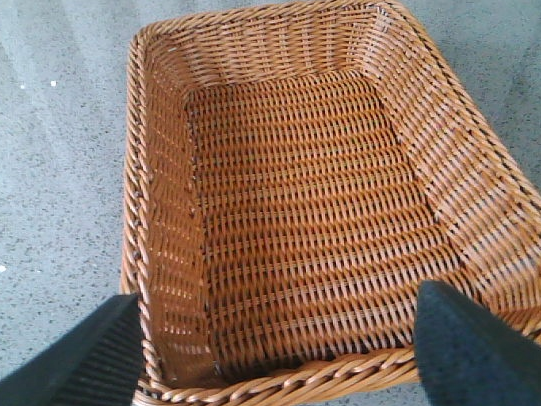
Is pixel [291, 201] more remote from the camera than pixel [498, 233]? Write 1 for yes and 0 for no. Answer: 1
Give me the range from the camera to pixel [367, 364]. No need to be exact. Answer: About 9 in.
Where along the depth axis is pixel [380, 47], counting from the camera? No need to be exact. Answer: Approximately 17 in.
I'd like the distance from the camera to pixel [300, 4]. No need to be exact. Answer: Somewhere near 17 in.
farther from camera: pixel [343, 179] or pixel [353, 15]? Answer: Pixel [353, 15] is further.
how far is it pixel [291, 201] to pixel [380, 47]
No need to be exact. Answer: Best guess: 7 in.
